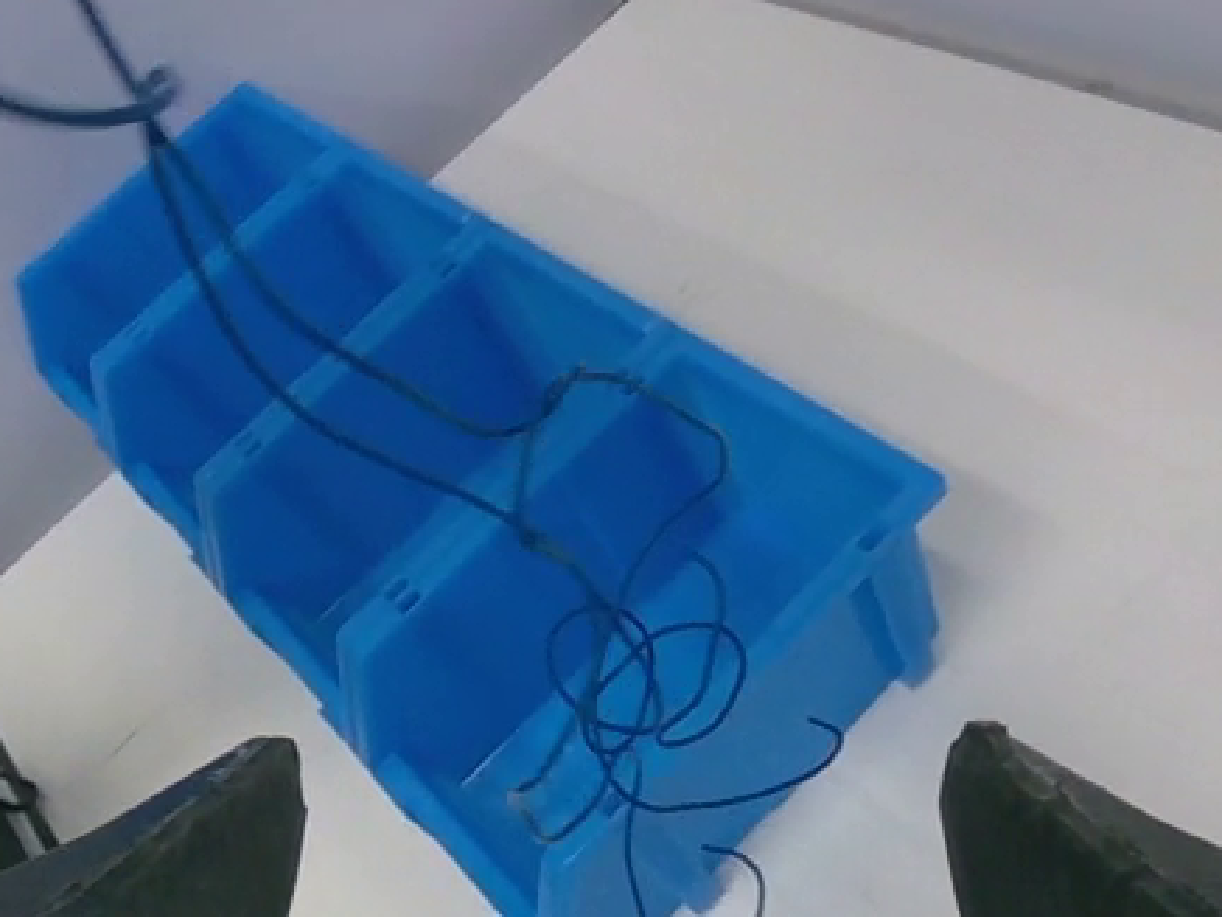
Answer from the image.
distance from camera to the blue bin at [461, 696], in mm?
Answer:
around 552 millimeters
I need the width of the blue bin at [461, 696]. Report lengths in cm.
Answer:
around 24.8 centimeters
